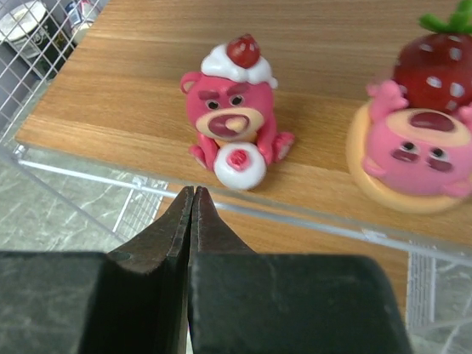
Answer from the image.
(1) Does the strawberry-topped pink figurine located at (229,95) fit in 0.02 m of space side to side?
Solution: No.
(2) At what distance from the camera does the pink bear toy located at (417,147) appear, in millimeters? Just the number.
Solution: 117
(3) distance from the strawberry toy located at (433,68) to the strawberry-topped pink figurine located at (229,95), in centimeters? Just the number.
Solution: 7.2
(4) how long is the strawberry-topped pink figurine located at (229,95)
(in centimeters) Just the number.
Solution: 5.9
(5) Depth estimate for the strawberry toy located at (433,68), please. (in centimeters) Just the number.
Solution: 11.6
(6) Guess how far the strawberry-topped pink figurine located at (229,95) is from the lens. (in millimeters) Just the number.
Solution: 129
